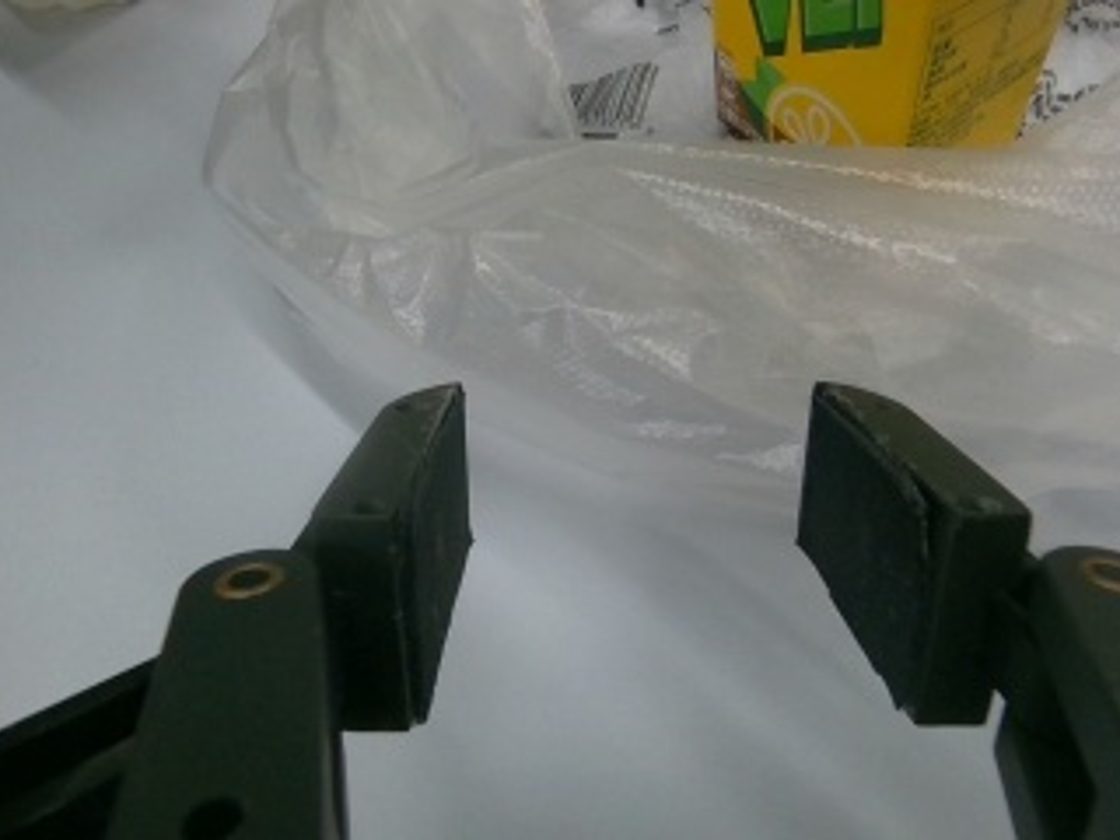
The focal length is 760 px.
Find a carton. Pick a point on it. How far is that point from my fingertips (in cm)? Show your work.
Where the fingertips would meet: at (653, 464), depth ≈ 11.2 cm
Carton: at (883, 71), depth ≈ 14.3 cm
Forward = object depth - fingertip depth = 14.3 - 11.2 = 3.1 cm
Right of the fingertips ≈ 4.6 cm
Down from the fingertips ≈ -7.2 cm
Straight-line distance = sqrt(forward^2 + right^2 + down^2) = sqrt(3.1^2 + 4.6^2 + (-7.2)^2) = 9.1 cm
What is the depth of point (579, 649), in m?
0.15
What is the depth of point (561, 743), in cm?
14.4
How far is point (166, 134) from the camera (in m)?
0.26
